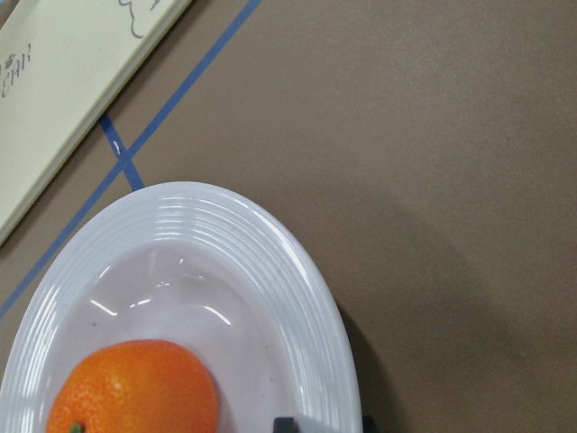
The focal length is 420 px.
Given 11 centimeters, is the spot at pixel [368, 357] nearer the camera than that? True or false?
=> False
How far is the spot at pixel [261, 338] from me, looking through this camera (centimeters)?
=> 18.1 centimeters
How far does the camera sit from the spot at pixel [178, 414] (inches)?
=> 6.6 inches
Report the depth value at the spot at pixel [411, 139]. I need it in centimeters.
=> 18.8 centimeters
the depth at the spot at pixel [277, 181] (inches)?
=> 8.7 inches
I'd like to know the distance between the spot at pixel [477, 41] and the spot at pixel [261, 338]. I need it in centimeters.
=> 16.1 centimeters
